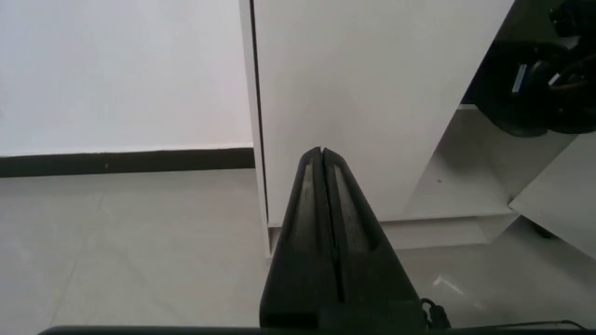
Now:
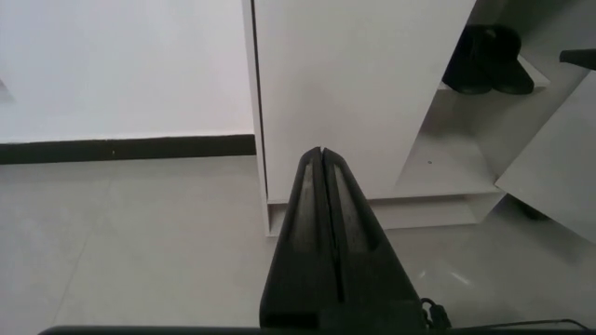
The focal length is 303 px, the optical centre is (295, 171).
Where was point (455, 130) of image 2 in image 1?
[466, 146]
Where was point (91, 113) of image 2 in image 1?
[83, 125]
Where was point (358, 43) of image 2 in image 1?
[369, 67]
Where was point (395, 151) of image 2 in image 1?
[405, 176]
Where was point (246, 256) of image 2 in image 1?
[245, 278]
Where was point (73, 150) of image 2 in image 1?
[64, 163]
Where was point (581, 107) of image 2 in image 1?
out of view
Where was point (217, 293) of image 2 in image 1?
[214, 319]
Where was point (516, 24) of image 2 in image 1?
[535, 37]
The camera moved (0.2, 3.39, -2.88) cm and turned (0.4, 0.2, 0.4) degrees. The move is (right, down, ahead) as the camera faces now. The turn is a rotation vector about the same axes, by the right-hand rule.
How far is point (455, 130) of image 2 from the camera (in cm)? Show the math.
Same point in image 1: (466, 146)
Lens distortion: small
With the camera's turn undone = (466, 146) rotated by (-0.4, -0.2, -0.4) degrees = (464, 147)
Parallax in y = 147 - 130 = 17 px
Pixels from centre = 147 - 171 = -24 px
Depth = (focal length × move down - pixels from centre × move ahead) / parallax = (303 × 3.39 - (-24) × (-2.88)) / 17 = (1027.17 - 69.12) / 17 = 958.05 / 17 = 56.4 cm
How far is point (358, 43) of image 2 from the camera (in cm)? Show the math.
Same point in image 1: (369, 67)
Lens distortion: small
With the camera's turn undone = (369, 67) rotated by (-0.4, -0.2, -0.4) degrees = (367, 69)
Parallax in y = 69 - 43 = 26 px
Pixels from centre = 69 - 171 = -102 px
Depth = (focal length × move down - pixels from centre × move ahead) / parallax = (303 × 3.39 - (-102) × (-2.88)) / 26 = (1027.17 - 293.76) / 26 = 733.41 / 26 = 28.2 cm
